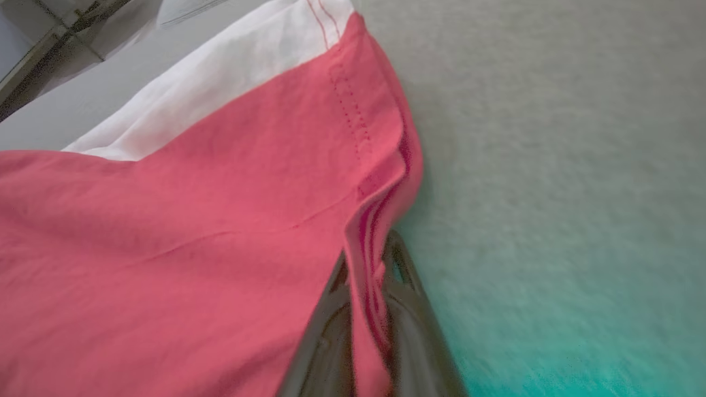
Query: Point to the red cloth, then give the depth in cm.
Result: (139, 236), 12.8 cm
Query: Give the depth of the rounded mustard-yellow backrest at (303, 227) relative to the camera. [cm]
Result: can't see any rounded mustard-yellow backrest
Query: please estimate depth for pixel (544, 196)
[cm]
Result: 9.3 cm
